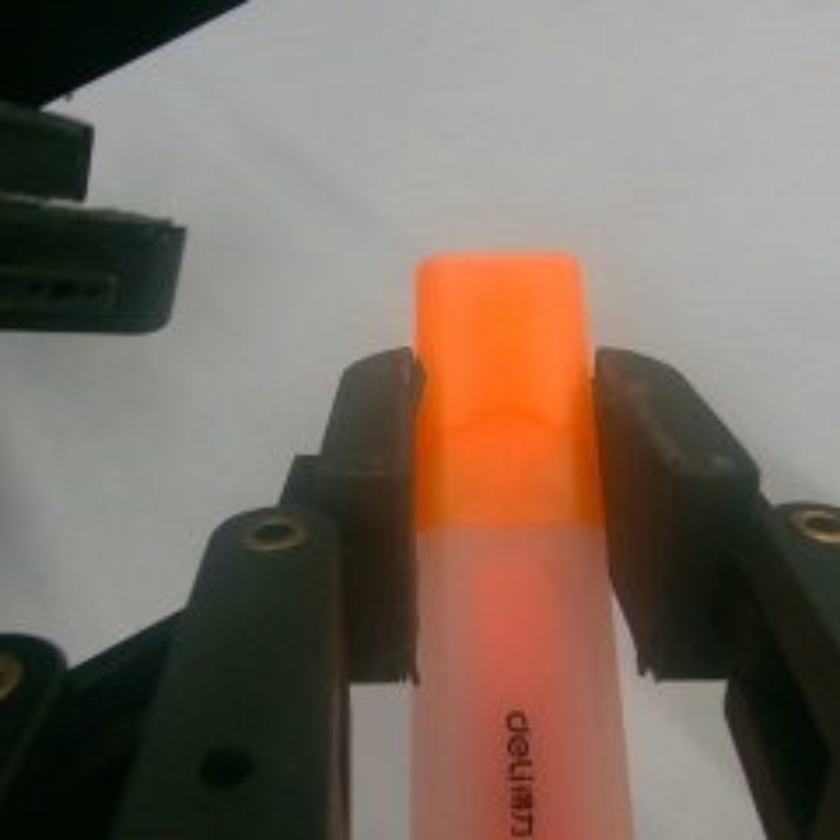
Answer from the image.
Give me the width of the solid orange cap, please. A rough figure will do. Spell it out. Two centimetres.
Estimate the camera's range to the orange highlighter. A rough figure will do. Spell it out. Seven centimetres.
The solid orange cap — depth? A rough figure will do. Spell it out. Nine centimetres.
